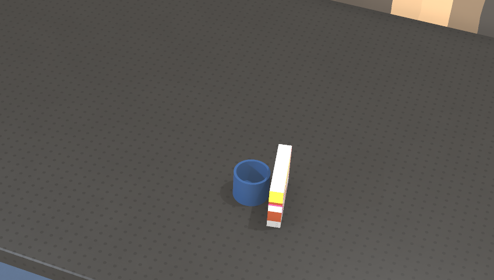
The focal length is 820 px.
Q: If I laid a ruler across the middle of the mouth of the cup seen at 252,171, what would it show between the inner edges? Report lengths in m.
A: 0.045
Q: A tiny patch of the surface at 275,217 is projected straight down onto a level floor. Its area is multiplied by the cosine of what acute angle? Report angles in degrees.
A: 90
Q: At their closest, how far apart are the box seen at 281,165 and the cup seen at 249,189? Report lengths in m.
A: 0.005
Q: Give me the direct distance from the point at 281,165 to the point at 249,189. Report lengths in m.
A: 0.058
